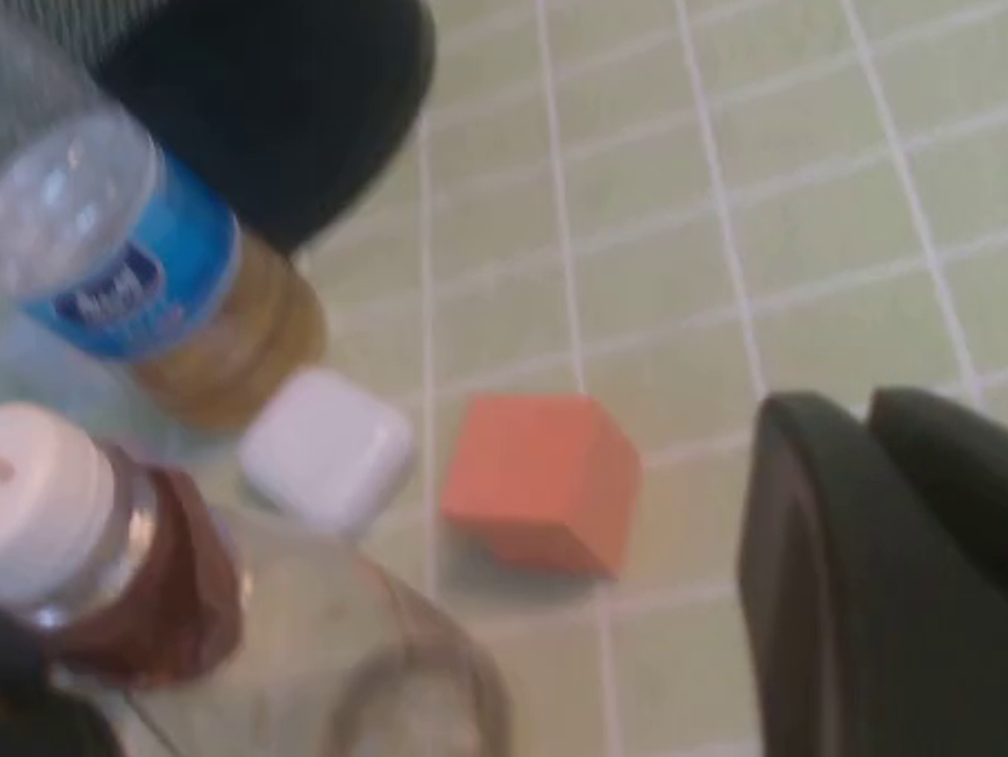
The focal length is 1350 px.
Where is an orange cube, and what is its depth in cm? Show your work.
Pixel: (546, 473)
Endpoints: (524, 564), (561, 394)
Apparent span = sqrt((561 - 524)**2 + (564 - 394)**2) = 174 px
True span ~ 4.7 cm
Depth = focal length * true span / apparent span = 1350 * 4.7 / 174 = 36.5 cm
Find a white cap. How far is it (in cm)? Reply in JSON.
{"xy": [32, 535], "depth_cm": 22.1}
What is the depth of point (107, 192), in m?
0.384
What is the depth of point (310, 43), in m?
0.475
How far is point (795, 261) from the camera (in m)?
0.389
